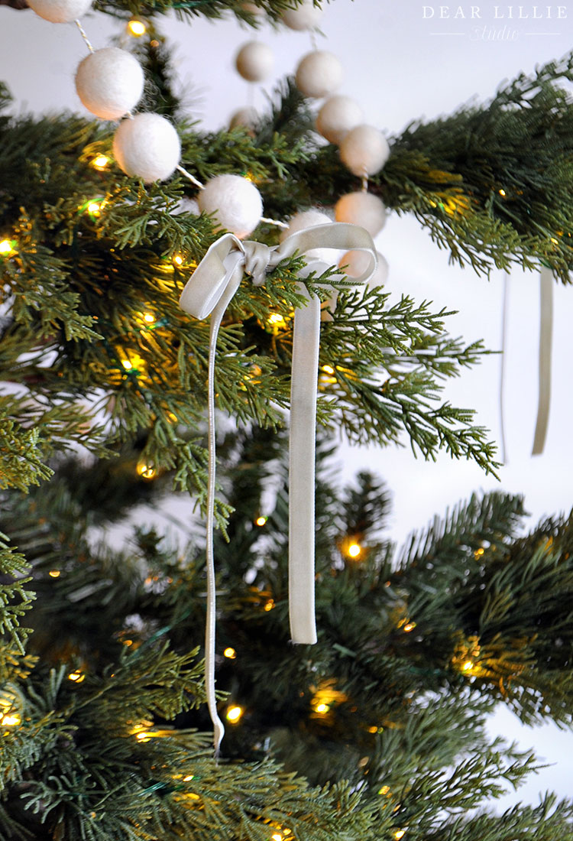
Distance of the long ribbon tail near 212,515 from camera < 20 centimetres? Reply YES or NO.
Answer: NO
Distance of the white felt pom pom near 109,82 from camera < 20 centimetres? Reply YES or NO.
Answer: NO
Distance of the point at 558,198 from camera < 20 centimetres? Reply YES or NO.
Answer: NO
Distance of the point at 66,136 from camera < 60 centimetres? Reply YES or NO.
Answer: YES
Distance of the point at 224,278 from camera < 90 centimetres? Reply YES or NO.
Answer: YES
